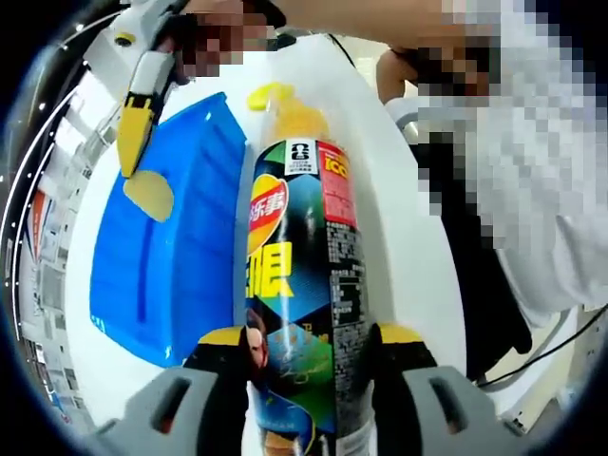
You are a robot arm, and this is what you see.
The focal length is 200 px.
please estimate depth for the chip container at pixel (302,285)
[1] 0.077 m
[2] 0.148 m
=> [1]
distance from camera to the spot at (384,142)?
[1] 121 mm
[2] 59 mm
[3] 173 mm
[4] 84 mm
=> [3]
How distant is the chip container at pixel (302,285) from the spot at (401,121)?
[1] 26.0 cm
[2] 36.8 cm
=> [2]
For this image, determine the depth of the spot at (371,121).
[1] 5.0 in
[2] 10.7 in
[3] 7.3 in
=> [3]
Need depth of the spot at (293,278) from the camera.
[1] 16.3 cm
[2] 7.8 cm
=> [2]
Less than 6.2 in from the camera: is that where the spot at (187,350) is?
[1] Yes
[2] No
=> [1]
